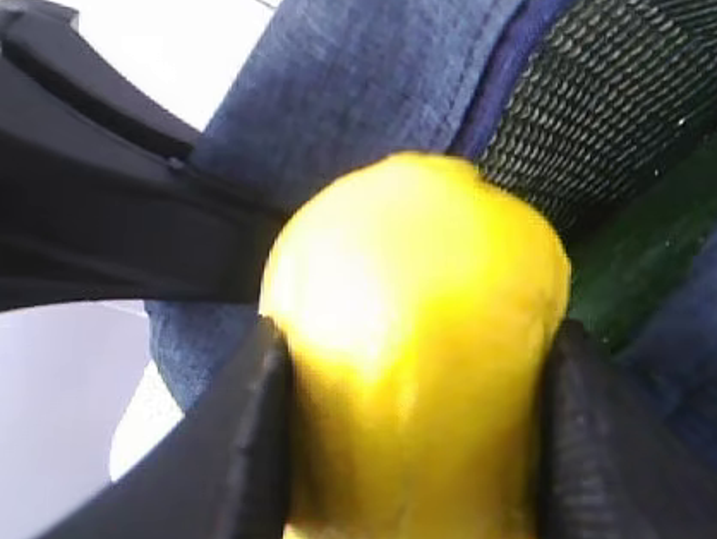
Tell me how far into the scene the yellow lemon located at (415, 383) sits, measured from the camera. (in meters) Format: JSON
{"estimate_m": 0.096}
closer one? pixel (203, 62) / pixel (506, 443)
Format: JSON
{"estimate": "pixel (506, 443)"}
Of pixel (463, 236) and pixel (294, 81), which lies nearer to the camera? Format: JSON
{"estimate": "pixel (463, 236)"}
